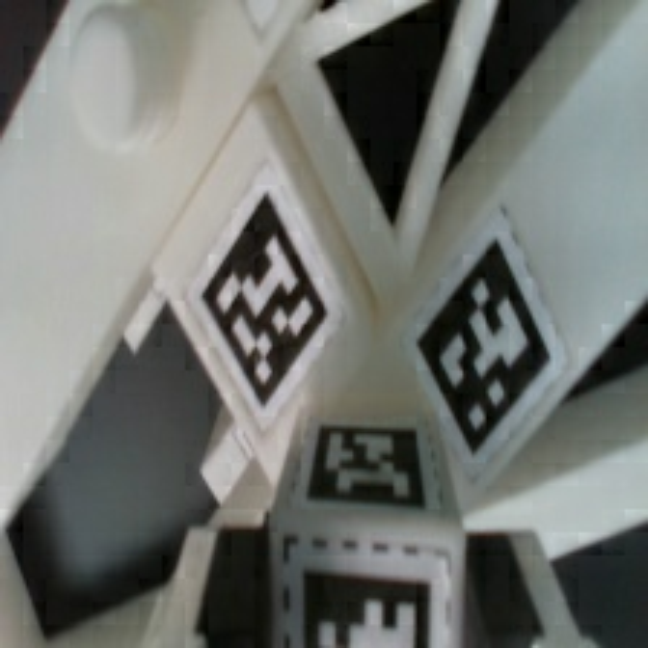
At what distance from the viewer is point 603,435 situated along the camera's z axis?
18.7 centimetres

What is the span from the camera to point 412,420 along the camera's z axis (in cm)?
10.3

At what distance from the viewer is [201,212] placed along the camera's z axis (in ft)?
0.331

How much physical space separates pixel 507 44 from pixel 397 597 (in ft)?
0.484

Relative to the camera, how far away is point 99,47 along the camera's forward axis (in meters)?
0.081

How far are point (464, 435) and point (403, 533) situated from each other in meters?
0.045

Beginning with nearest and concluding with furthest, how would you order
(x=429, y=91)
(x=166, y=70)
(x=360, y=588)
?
(x=360, y=588) < (x=166, y=70) < (x=429, y=91)

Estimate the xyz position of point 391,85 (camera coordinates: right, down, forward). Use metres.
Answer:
(0.025, -0.052, 0.182)

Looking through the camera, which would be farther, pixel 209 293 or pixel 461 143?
pixel 461 143

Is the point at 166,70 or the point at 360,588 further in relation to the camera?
the point at 166,70

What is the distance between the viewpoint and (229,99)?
3.76 inches

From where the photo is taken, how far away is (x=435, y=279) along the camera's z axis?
4.04 inches

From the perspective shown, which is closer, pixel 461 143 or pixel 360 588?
pixel 360 588

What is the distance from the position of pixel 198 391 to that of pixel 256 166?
5.11 inches

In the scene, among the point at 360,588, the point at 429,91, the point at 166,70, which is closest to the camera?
the point at 360,588

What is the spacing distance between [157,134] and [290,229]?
0.029 meters

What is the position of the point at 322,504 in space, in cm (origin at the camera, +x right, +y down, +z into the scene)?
(-0.1, 1.6, 7.0)

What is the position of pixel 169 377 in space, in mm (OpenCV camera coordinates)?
(-75, 15, 215)

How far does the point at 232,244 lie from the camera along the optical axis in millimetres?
102

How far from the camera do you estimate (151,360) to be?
0.702ft

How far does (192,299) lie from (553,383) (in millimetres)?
83

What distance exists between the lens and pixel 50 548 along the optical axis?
236 mm

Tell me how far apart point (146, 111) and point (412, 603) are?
0.222ft
